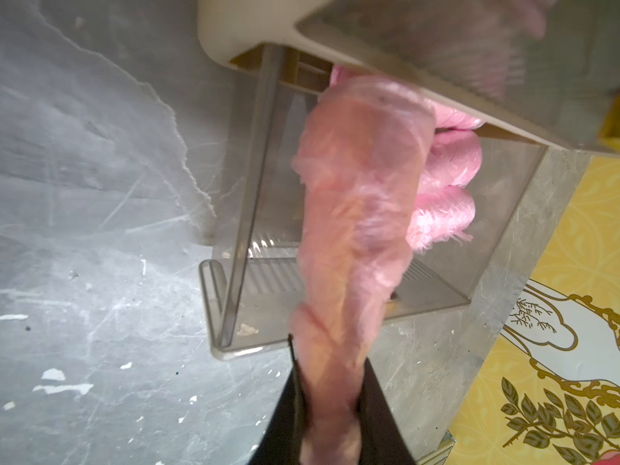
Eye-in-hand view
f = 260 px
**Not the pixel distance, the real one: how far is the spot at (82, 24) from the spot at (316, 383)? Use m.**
It comes to 0.150 m.

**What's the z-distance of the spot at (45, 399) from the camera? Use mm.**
About 151 mm from the camera.

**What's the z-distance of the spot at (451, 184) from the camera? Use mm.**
The camera is 151 mm from the spot at (451, 184).

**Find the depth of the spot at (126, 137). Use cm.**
About 12.4 cm.

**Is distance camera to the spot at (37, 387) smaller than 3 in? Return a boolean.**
false

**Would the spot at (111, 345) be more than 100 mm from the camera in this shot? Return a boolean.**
true

